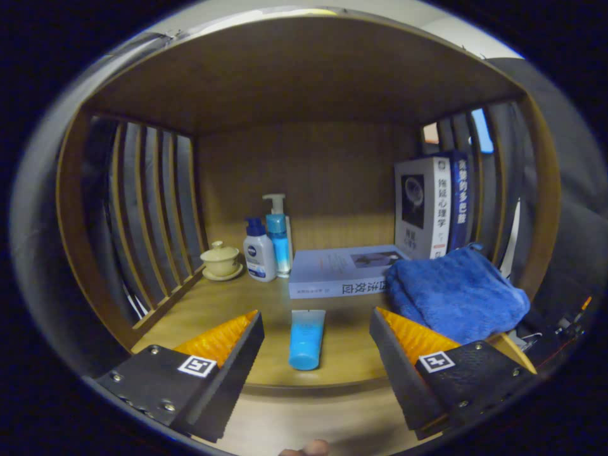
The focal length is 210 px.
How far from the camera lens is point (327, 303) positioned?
293mm

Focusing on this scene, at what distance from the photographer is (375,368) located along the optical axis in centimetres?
15.4

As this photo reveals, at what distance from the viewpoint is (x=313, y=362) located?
15.7cm

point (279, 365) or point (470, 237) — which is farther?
point (470, 237)

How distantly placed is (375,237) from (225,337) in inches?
16.47

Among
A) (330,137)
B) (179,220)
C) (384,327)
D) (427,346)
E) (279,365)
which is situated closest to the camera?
(427,346)

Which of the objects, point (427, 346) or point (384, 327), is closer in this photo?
point (427, 346)

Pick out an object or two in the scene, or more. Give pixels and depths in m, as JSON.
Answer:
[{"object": "saucer", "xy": [234, 275], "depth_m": 0.390}, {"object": "wooden countertop", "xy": [211, 310], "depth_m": 0.282}, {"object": "folded blue towel", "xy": [456, 291], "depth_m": 0.183}, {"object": "book", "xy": [344, 271], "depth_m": 0.335}, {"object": "light blue tube", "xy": [307, 339], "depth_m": 0.185}]

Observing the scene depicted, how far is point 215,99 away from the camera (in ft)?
0.766

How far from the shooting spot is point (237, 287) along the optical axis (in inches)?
14.19

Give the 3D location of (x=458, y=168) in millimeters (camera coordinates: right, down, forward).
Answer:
(239, -111, 247)

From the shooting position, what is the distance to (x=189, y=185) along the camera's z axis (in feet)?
1.316

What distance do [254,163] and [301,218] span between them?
173mm

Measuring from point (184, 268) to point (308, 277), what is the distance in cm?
24.9

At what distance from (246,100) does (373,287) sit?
40.0cm

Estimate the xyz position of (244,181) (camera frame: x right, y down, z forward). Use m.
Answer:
(-0.131, -0.117, 0.430)

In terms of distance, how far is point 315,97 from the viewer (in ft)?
0.896

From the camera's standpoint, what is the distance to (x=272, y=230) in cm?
37.3
